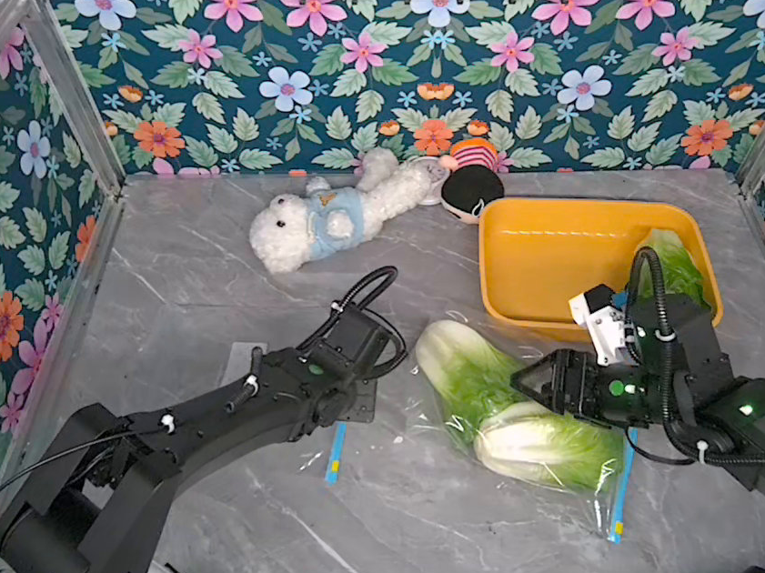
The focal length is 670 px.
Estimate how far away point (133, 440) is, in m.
0.486
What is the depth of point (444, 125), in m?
1.173
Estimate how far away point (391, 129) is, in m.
1.180
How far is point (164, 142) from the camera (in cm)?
120.3
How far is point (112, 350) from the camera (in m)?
1.006
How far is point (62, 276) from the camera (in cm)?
110.9
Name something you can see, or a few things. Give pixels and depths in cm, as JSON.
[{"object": "white plush bunny blue shirt", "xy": [286, 232], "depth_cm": 104.0}, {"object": "black striped plush toy", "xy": [472, 178], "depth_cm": 113.4}]
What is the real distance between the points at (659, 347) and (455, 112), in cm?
65.1
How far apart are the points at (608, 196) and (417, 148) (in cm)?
35.9
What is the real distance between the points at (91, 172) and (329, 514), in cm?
75.6
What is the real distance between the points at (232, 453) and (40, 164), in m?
0.720
